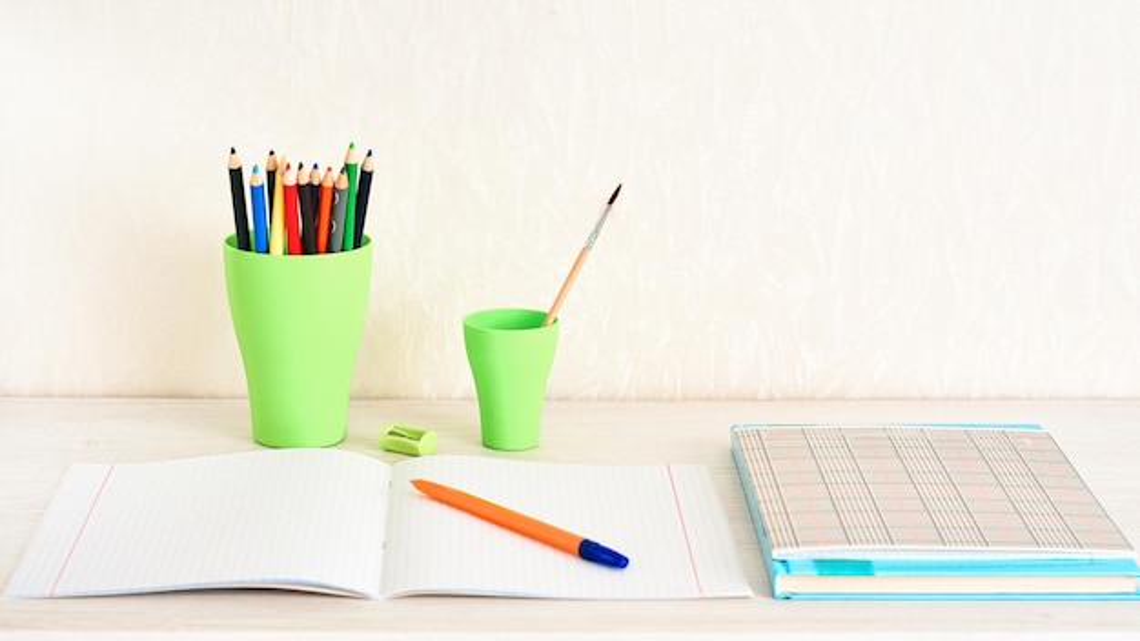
Query: distance from camera to the orange pen?
Result: about 37.9 in
Query: Camera-to-spot at pixel (1104, 97) range?
Result: about 44.7 in
Query: I'd like the distance from the camera to the open notebook at (374, 527).
Result: about 38.1 in
Query: The spot at pixel (774, 230) or the spot at pixel (844, 538), which one's closer?
Result: the spot at pixel (844, 538)
Query: How much distance separates the camera from the paintbrush?
Result: about 41.7 in
